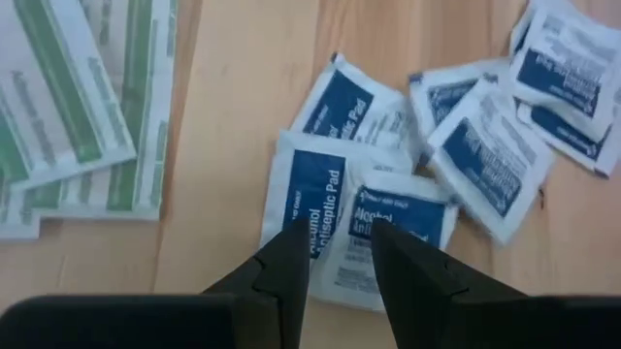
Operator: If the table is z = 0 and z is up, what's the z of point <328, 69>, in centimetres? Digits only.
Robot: 0.0
